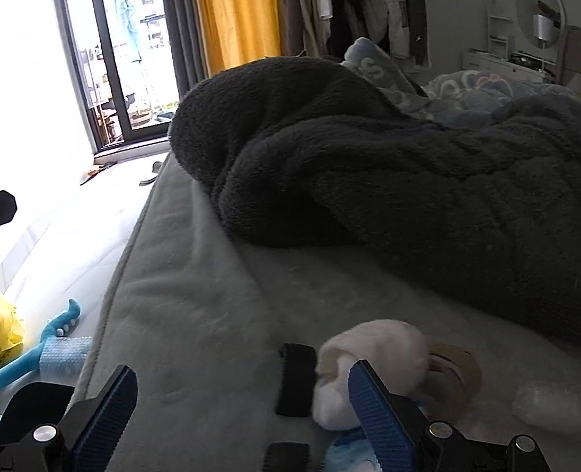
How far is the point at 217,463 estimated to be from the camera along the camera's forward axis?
0.459 ft

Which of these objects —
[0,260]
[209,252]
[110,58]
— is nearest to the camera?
[209,252]

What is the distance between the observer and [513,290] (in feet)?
0.730

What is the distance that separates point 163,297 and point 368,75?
586mm

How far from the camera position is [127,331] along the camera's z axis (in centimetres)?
23.2

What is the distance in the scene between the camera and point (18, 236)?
1073 mm

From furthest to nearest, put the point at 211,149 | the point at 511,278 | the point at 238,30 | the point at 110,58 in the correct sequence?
1. the point at 110,58
2. the point at 238,30
3. the point at 211,149
4. the point at 511,278

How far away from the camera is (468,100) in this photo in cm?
56.4

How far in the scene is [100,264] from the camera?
3.397ft

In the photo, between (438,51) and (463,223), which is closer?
(463,223)

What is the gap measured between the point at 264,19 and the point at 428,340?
189.4 cm

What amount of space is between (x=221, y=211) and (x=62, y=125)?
191.9 centimetres

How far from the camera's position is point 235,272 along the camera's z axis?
271 mm

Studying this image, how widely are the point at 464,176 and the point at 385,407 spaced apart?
27.4 centimetres

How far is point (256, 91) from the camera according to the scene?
12.33 inches

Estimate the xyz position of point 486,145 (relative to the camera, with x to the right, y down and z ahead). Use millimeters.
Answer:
(217, -104, 302)

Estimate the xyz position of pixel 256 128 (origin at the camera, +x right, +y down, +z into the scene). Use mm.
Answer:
(-32, -109, 318)

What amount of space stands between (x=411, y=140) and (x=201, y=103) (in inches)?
8.72

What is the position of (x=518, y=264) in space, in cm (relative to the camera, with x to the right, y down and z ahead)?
(19.0, 1.6, 22.1)

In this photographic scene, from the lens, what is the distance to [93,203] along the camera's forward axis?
147.4 cm

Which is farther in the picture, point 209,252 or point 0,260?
point 0,260

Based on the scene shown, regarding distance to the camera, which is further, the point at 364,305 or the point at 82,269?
the point at 82,269

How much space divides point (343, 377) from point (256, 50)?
1.923 meters
